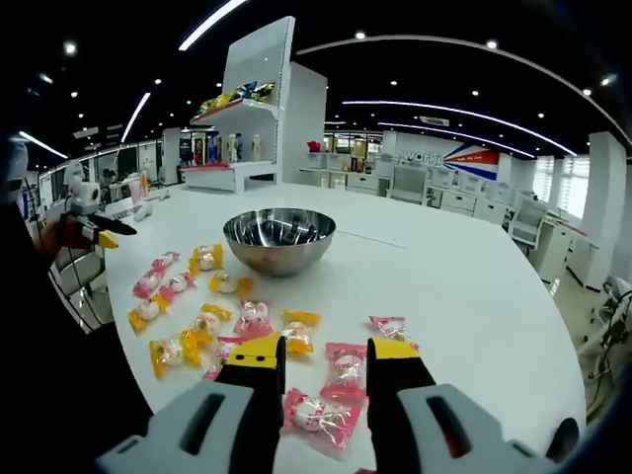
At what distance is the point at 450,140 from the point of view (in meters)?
5.140

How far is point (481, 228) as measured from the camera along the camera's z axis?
71.4cm

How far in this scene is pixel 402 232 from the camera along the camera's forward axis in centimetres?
60.8

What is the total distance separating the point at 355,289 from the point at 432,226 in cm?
49.8

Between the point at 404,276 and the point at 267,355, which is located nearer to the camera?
the point at 267,355

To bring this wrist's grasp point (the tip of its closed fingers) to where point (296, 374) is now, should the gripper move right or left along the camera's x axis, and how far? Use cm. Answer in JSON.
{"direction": "left", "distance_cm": 4.2}

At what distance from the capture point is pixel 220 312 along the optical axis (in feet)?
0.820

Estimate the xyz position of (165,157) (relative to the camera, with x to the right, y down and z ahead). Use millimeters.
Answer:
(-5634, -2845, 5333)

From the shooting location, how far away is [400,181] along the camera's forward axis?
86.60 inches

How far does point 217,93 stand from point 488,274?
5.680 metres

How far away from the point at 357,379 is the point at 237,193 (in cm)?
107.6

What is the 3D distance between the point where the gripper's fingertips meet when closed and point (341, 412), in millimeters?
102

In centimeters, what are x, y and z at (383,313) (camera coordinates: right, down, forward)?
(8.7, 11.2, 28.7)

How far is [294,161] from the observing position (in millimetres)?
2929

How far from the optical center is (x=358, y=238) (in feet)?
1.797

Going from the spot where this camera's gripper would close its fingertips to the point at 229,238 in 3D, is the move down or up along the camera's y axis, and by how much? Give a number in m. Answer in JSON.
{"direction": "up", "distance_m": 0.055}

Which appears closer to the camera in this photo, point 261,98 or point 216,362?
point 216,362

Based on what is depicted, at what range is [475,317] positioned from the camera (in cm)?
26.1

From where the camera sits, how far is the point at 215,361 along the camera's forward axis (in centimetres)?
17.4

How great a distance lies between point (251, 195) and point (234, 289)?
80.4 cm

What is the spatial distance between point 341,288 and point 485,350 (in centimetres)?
25.7

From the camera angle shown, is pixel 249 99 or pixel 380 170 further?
pixel 380 170

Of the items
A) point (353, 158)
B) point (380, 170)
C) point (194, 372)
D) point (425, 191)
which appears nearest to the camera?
point (194, 372)

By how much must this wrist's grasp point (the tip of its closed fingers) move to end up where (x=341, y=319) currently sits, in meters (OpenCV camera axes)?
(0.011, 0.058, 0.147)

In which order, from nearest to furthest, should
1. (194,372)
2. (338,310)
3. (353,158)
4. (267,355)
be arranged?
(267,355), (194,372), (338,310), (353,158)

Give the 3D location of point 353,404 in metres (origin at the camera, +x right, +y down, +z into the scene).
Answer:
(0.026, 0.158, 0.150)

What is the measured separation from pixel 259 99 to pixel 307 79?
2436 millimetres
